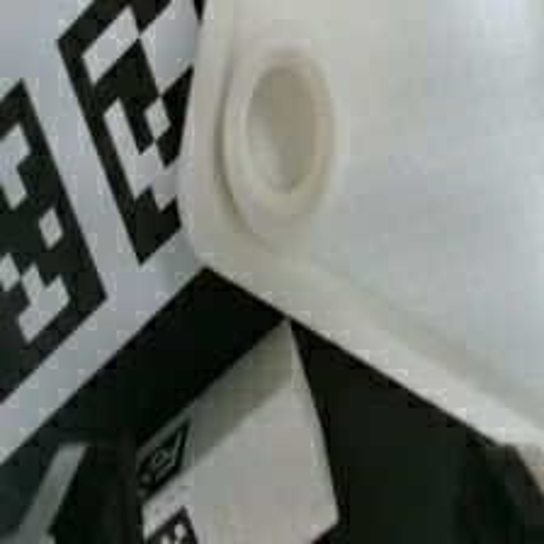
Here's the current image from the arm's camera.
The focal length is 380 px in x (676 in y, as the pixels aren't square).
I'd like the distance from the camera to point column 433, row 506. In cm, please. roughly 15.4 cm
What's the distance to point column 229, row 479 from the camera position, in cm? roughly 11.6 cm
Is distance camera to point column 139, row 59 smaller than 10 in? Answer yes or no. yes
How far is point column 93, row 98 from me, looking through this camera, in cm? roughly 12.7 cm
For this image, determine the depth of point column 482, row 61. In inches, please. roughly 5.0 in
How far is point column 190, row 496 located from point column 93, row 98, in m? roughly 0.079 m
